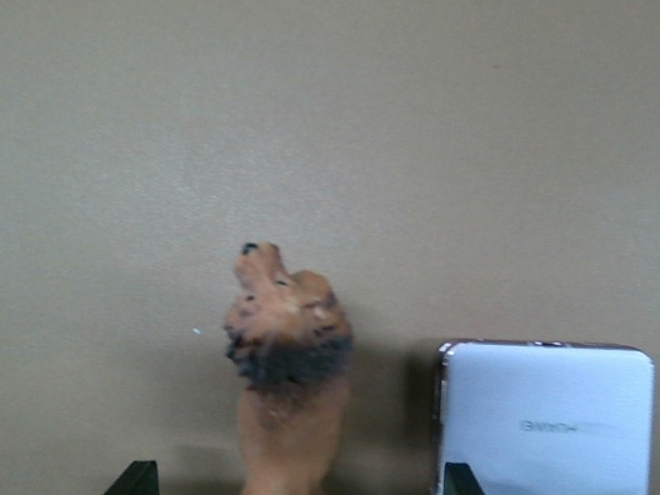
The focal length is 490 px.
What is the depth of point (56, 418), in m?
0.181
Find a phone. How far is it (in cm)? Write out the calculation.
Location: (546, 419)
Edge pixels: (436, 456), (649, 463)
Size in the image = sqrt((649 - 436)^2 + (463 - 456)^2) = 213 px
Real size: about 7.5 cm
Distance from the camera = focal length * real size / size in the image = 490 * 7.5 / 213 = 17.3 cm
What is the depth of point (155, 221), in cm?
18.1
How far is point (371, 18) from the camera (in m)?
0.181
